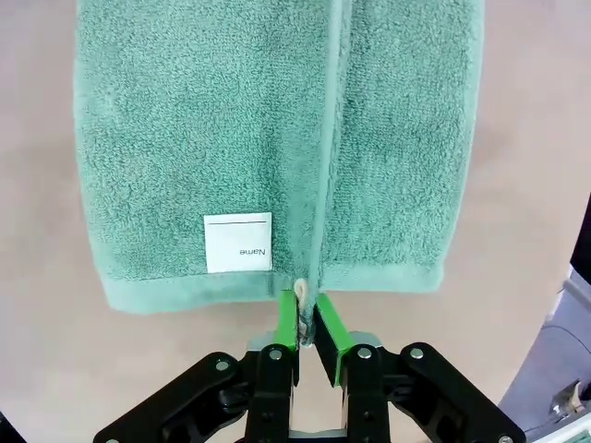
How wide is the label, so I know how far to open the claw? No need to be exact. A gripper closing on the label needs an opening of about 3 cm.
